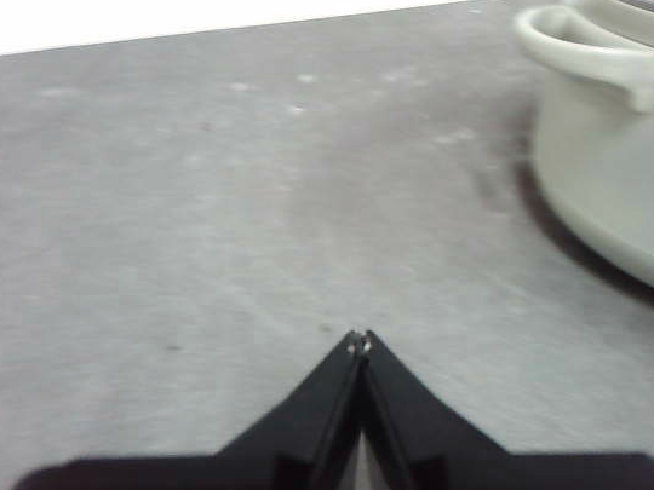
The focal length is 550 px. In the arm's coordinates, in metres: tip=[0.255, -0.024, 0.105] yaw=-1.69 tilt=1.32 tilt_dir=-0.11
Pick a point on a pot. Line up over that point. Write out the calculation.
Pot: pixel (635, 143)
Where the gripper would land: below the picture
Error right in the picture ≈ 0.115 m
Error up in the picture ≈ 0.118 m
Picture right, in the arm's axes = (cos(yaw), sin(yaw)) = (cos(-1.69), sin(-1.69)) = (-0.119, -0.993)
Picture up, in the arm's axes = (-sin(yaw), cos(yaw)) = (0.993, -0.119)
Move = error right × picture right + error up × picture up = 0.115 × (-0.119, -0.993) + 0.118 × (0.993, -0.119) = (0.103, -0.128) m
Target = tip + move = (0.255, -0.024) + (0.103, -0.128) = (0.358, -0.152) m
Length of the move = √(0.103² + (-0.128)²) = 0.164 m
Lined up to begin with (within 0.02 m)? 0.164 ≥ 0.02, so no
